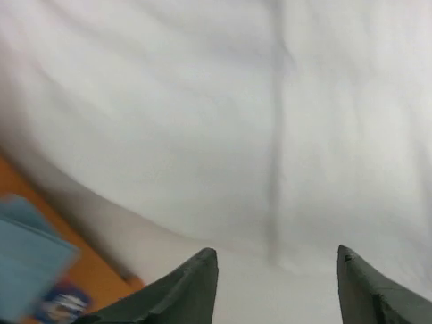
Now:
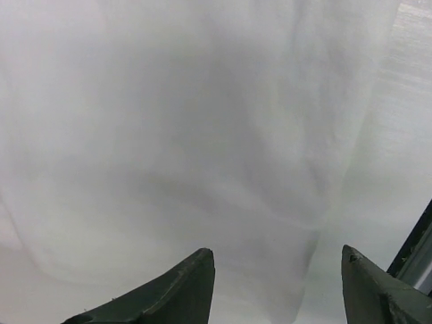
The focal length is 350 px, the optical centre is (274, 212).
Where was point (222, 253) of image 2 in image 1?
[396, 223]
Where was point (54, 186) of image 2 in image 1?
[292, 189]
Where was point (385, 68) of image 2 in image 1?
out of view
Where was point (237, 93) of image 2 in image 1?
[419, 117]
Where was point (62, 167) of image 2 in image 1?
[301, 175]
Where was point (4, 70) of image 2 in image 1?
[285, 122]
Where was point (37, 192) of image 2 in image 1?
[280, 194]
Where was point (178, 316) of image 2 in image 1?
on the gripper
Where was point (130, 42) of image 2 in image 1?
[361, 97]
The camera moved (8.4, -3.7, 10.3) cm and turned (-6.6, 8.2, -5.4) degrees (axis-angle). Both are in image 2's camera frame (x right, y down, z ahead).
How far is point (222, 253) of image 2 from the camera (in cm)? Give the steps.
In image 1: (396, 223)
Lens distortion: small
Corrected for the turn = (396, 223) rotated by (6.6, -8.2, 5.4) degrees = (343, 192)
Shift in x = 343 - 222 = 121 px
Pixels from centre = 343 - 274 = 69 px
Depth = (focal length × move right - pixels from centre × move ahead) / shift = (350 × 8.4 - 69 × 10.3) / 121 = (2940 - 710.7) / 121 = 2229.3 / 121 = 18.4 cm
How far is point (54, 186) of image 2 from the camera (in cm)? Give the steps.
In image 1: (292, 189)
Lens distortion: small
Corrected for the turn = (292, 189) rotated by (6.6, -8.2, 5.4) degrees = (246, 147)
Shift in x = 246 - 54 = 192 px
Pixels from centre = 246 - 274 = -28 px
Depth = (focal length × move right - pixels from centre × move ahead) / shift = (350 × 8.4 - (-28) × 10.3) / 192 = (2940 - (-288.4)) / 192 = 3228.4 / 192 = 16.8 cm
